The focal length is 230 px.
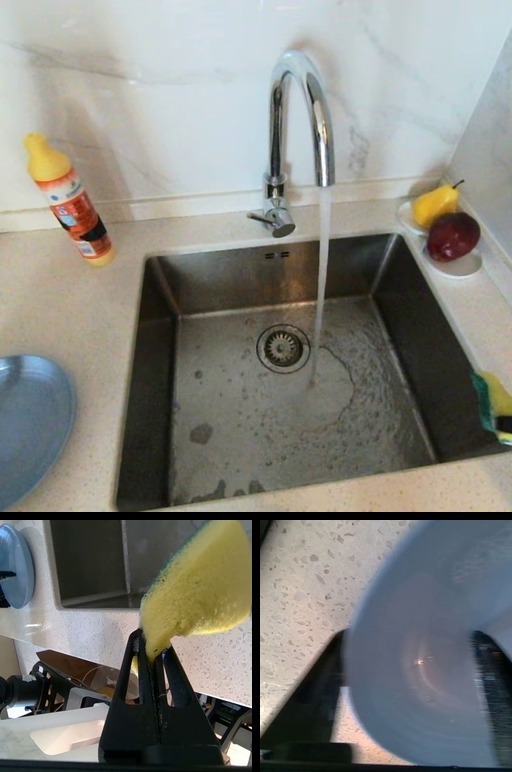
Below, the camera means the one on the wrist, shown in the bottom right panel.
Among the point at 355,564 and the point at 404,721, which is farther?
the point at 404,721

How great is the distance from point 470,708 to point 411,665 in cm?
5.9

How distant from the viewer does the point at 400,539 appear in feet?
0.36

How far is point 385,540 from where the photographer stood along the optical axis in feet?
0.36

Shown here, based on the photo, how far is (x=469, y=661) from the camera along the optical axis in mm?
141

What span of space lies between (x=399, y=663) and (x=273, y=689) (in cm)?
9.2

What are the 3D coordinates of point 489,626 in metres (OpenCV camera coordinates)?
(0.059, -0.011, 0.130)

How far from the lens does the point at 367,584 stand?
0.400 feet

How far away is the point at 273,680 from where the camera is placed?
0.15 m

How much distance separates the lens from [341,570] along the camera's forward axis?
0.384ft

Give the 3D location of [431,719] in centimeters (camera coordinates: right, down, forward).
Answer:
(3.3, 5.4, 16.4)

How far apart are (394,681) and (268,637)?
0.08 m

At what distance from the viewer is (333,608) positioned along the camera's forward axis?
0.422 feet

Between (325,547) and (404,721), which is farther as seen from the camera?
(404,721)

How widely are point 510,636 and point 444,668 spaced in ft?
0.14

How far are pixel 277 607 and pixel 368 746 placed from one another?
5.50 inches

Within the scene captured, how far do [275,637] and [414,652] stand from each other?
8.3 cm

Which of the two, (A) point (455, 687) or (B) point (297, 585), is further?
(A) point (455, 687)

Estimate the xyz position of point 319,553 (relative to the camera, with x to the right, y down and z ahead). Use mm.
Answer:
(-33, -45, 112)

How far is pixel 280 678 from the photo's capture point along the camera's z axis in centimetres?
15.4

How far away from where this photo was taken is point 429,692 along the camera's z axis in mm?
154
